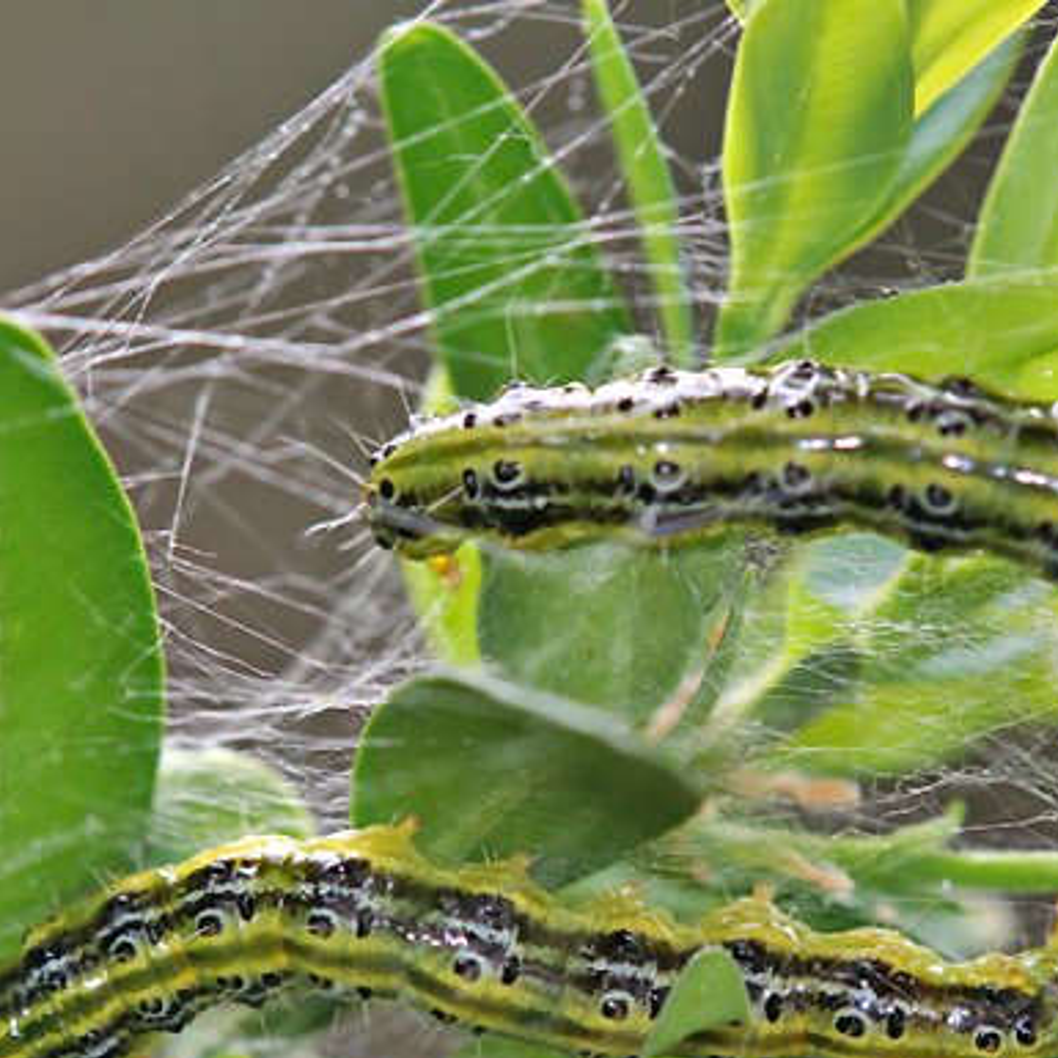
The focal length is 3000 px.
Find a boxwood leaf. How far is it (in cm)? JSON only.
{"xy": [490, 223], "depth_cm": 8.8}
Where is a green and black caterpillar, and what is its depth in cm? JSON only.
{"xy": [471, 979], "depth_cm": 8.7}
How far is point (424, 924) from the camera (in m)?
0.087
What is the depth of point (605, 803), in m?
0.077
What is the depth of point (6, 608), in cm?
8.0
